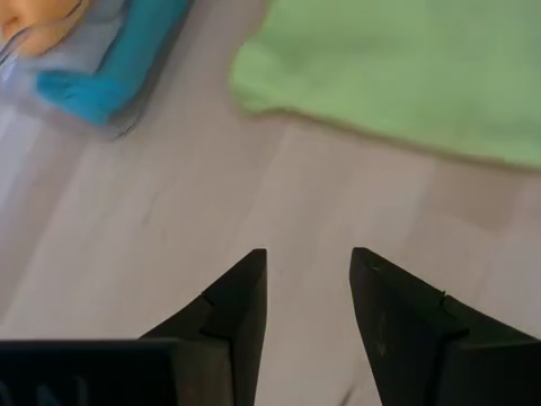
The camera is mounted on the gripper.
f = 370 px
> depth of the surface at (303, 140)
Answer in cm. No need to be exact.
approx. 24 cm
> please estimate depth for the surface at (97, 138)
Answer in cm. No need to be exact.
approx. 28 cm
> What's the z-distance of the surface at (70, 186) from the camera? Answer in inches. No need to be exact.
approx. 11 in
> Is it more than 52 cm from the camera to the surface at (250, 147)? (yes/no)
no
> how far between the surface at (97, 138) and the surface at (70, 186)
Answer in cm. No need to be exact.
approx. 4 cm
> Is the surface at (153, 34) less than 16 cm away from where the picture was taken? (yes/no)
no
